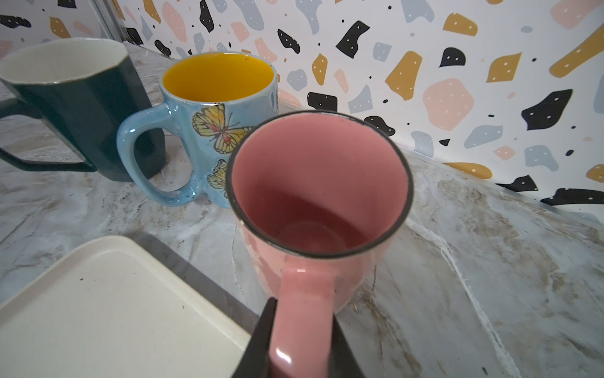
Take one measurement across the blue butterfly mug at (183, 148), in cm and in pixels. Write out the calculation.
Physical size ≈ 13.8 cm
Edge pixels: (157, 201), (233, 52)
Apparent size = √((233 - 157)² + (201 - 52)²) = 167 px
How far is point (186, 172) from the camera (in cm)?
25.1
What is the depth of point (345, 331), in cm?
16.2
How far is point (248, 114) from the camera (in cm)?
14.8
